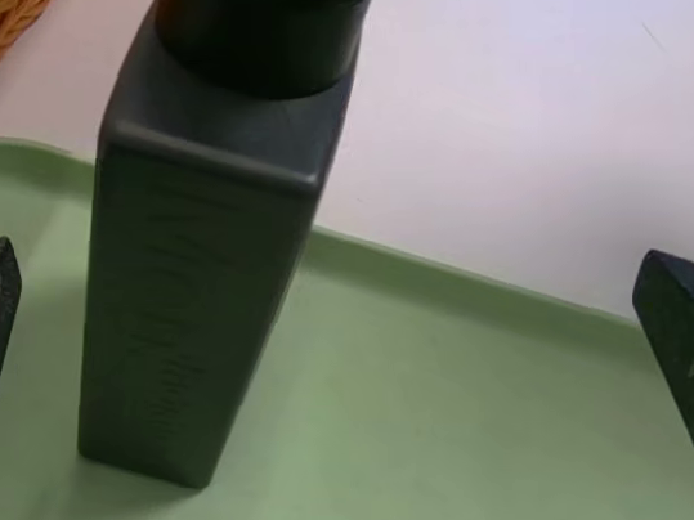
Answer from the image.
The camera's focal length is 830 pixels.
The spot at pixel [375, 258] is it farther from camera than the spot at pixel [480, 112]?
Options: Yes | No
Answer: No
The spot at pixel [222, 206] is it farther from camera than the spot at pixel [555, 509]?
Options: Yes | No
Answer: No
The spot at pixel [157, 509] is it farther from camera than the spot at pixel [10, 36]?
Options: No | Yes
Answer: No
Please report the distance between the lens and the spot at pixel [111, 299].
Options: 7.0 cm | 13.9 cm
Answer: 13.9 cm
What's the spatial distance between the spot at pixel [157, 509] and the spot at pixel [222, 206]?
Options: 9.4 cm | 19.6 cm
Answer: 9.4 cm
Distance of the spot at pixel [111, 299] relative to the spot at pixel [375, 258]?
Options: 8.1 cm | 11.7 cm
Answer: 11.7 cm
